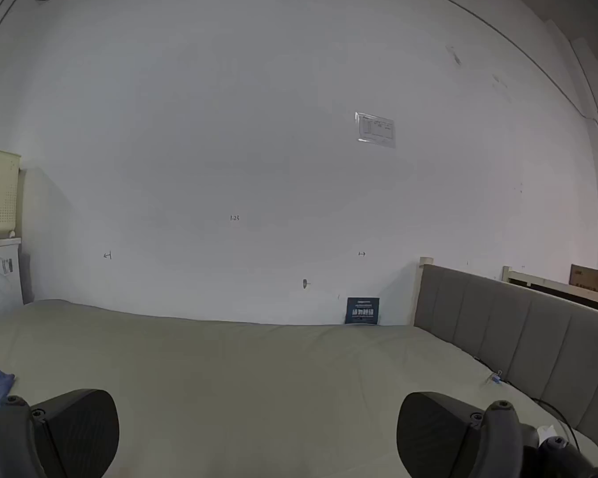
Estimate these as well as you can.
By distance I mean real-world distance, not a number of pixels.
distance from point x=98, y=291 to point x=235, y=242 - 0.77 m
line length point x=217, y=374 to point x=335, y=53 - 1.58 m
straight-line distance point x=241, y=171 to point x=288, y=304 - 0.65 m
point x=101, y=348 depth value - 0.58 m
nearest pick (point x=217, y=374, point x=335, y=53) - point x=217, y=374
point x=288, y=304 camera range - 1.14 m
point x=241, y=171 distance to camera - 1.09 m
camera depth of point x=235, y=242 - 1.09 m
